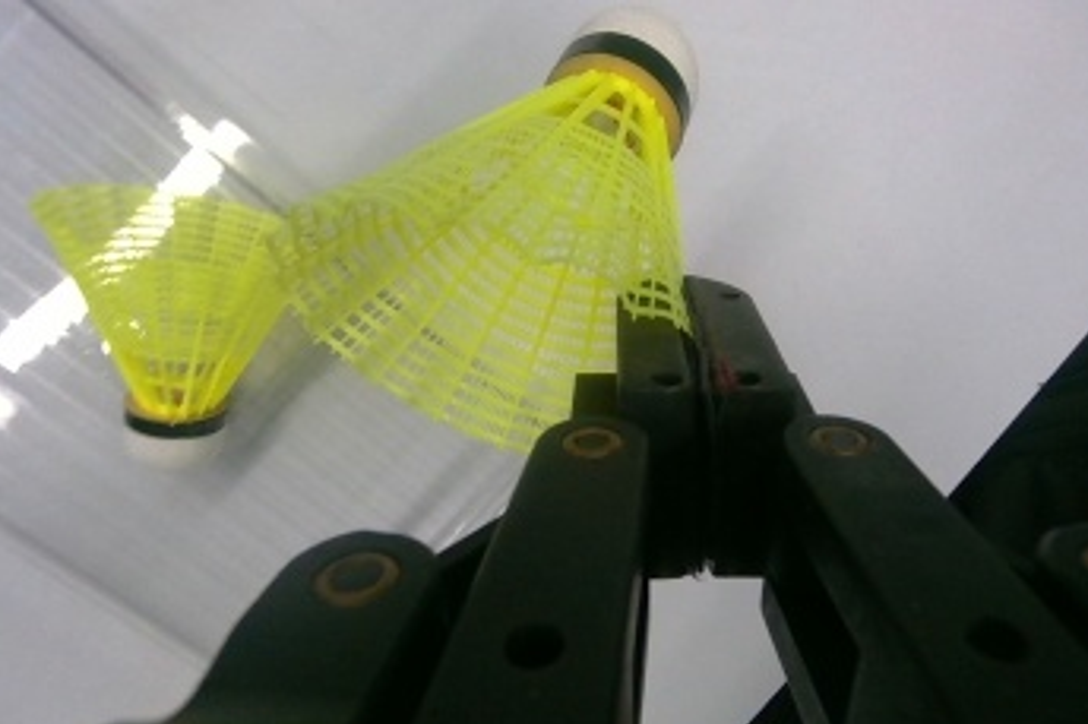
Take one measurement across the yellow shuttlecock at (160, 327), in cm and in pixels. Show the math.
True size ≈ 7.4 cm
Endpoints: (155, 192), (165, 438)
Size in pixels = √((165 - 155)² + (438 - 192)²) = 246 px
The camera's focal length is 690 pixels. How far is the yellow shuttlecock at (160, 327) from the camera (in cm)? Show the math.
Depth = focal length × true size / size in pixels = 690 × 7.4 / 246 = 20.8 cm
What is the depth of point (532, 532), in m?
0.064
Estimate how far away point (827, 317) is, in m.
0.259
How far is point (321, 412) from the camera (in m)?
0.232
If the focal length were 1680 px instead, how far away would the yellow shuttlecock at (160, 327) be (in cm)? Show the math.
Depth = focal length × true size / size in pixels = 1680 × 7.4 / 246 = 50.5 cm
